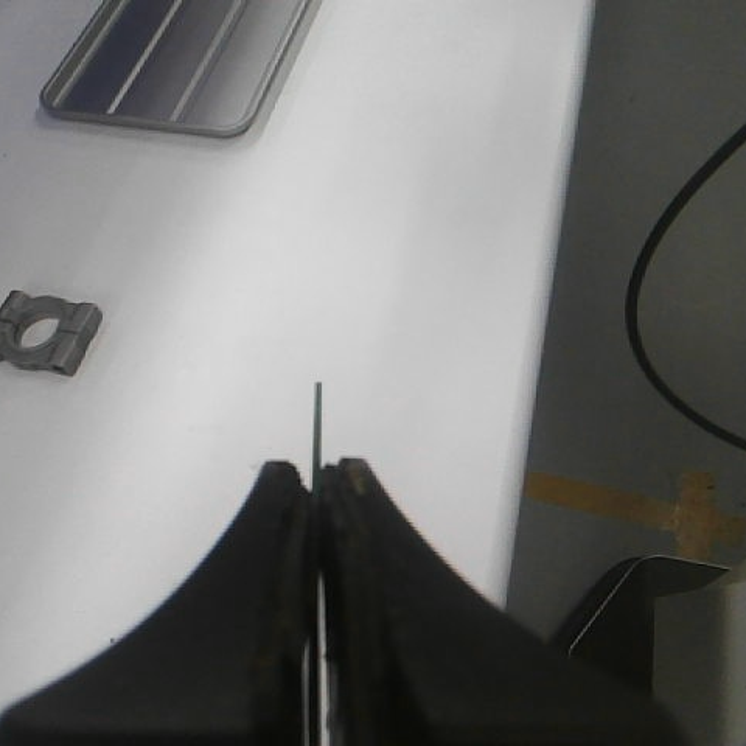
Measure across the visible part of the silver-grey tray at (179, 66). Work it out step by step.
Actual size: about 14.4 cm
Edge pixels: (58, 68), (277, 68)
Size in pixels = 277 - 58 = 219 px
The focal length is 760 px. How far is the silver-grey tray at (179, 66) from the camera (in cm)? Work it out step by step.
Distance from the camera = focal length * actual size / size in pixels = 760 * 14.4 / 219 = 50.0 cm
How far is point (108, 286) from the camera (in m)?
0.406
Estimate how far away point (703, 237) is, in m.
1.218
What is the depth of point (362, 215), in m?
0.410
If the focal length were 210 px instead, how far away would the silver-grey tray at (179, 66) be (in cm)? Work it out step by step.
Distance from the camera = focal length * actual size / size in pixels = 210 * 14.4 / 219 = 13.8 cm
